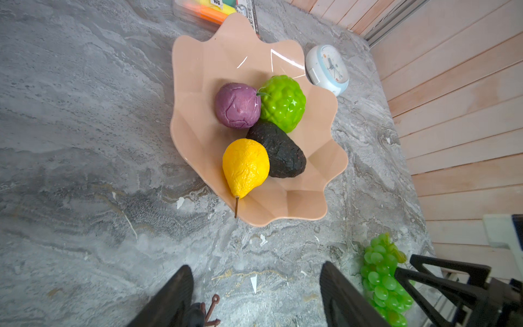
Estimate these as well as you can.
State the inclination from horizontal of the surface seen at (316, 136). 42 degrees
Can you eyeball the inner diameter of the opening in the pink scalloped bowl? 23.5cm
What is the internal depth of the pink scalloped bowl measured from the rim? 5.7cm
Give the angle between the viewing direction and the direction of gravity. 35 degrees
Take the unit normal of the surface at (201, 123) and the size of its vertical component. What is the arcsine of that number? 55 degrees
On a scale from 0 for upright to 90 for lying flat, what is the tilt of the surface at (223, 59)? 47 degrees
